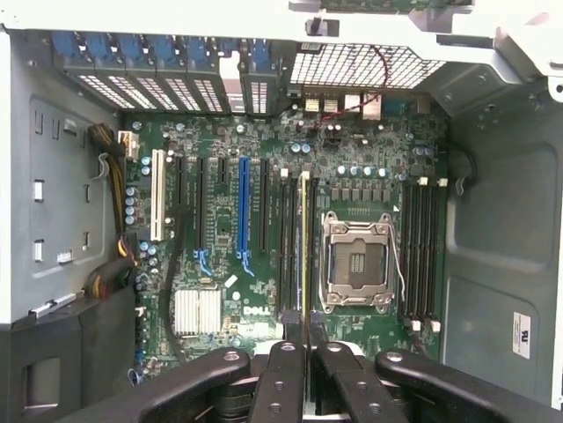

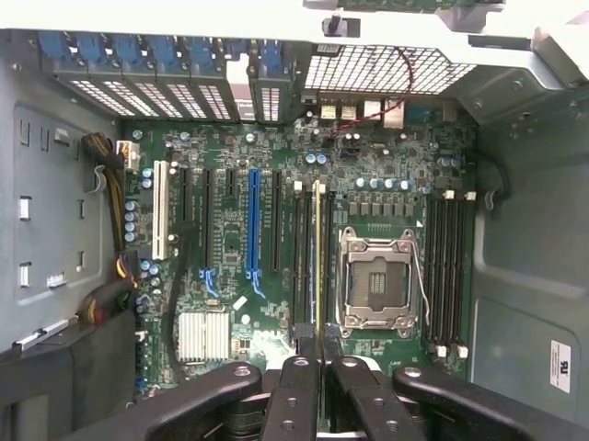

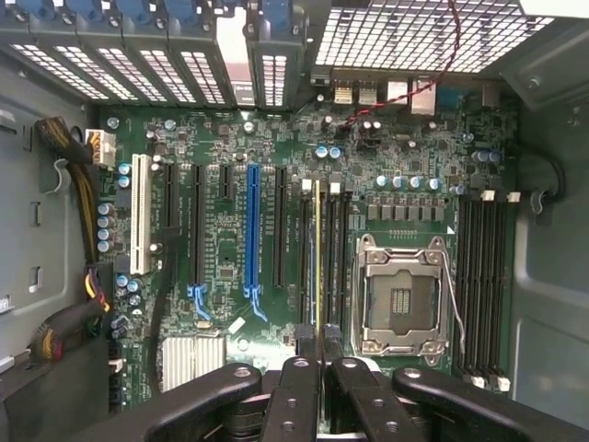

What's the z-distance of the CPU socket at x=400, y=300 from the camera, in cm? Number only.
28
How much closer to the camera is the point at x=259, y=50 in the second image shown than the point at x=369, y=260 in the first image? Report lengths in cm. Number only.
14
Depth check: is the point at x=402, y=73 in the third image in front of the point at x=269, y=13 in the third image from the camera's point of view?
no
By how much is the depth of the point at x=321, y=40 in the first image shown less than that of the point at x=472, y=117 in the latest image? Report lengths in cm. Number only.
9
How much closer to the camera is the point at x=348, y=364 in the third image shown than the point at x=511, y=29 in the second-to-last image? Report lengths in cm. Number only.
9
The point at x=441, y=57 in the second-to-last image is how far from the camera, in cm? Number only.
23
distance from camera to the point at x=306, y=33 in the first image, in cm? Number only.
19
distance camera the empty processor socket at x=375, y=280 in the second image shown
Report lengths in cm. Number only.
34
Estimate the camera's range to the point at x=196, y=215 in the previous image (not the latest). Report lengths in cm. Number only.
33
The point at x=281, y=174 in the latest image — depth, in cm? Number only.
27
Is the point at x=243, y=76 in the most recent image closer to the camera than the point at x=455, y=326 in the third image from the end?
yes
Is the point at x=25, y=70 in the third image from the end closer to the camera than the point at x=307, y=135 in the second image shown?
yes
